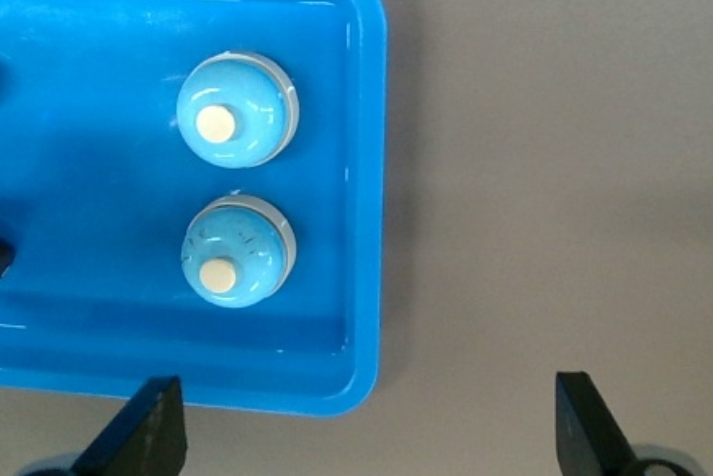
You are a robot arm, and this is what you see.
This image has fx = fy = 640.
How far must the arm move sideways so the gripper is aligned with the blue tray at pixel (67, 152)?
19 centimeters left

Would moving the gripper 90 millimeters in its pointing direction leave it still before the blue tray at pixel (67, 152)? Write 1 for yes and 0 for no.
1

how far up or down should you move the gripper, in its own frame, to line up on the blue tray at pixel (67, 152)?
4 centimeters up

